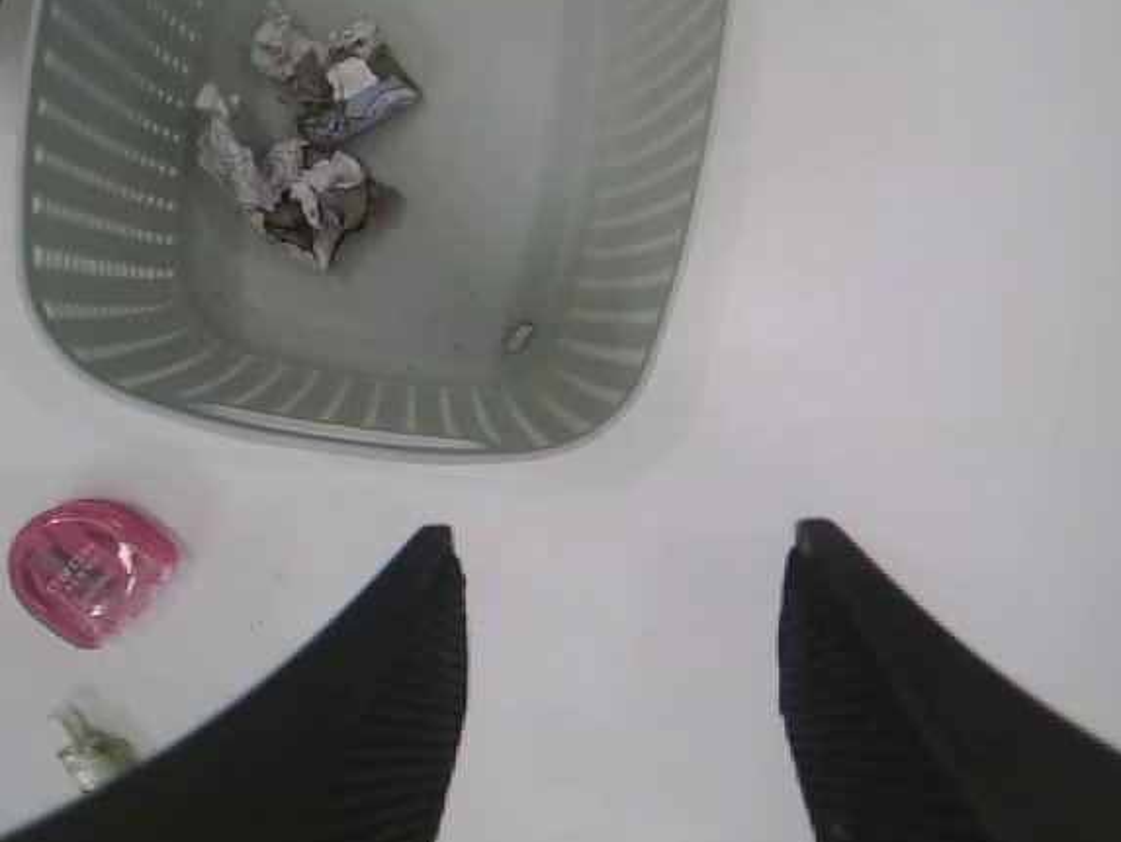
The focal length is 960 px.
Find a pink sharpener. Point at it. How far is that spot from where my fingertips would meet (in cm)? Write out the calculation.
Where the fingertips would meet: pixel (620, 550), depth ~ 12.1 cm
Pink sharpener: pixel (89, 562), depth ~ 28.1 cm
Ahead = object depth - fingertip depth = 28.1 - 12.1 = 16.0 cm
Right of the fingertips ~ -15.5 cm
Down from the fingertips ~ 3.7 cm
Total distance = sqrt(ahead**2 + right**2 + down**2) = sqrt(16.0**2 + (-15.5)**2 + 3.7**2) = 22.6 cm
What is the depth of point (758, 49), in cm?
34.7
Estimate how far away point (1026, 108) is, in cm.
37.0
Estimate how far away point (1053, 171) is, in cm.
37.1
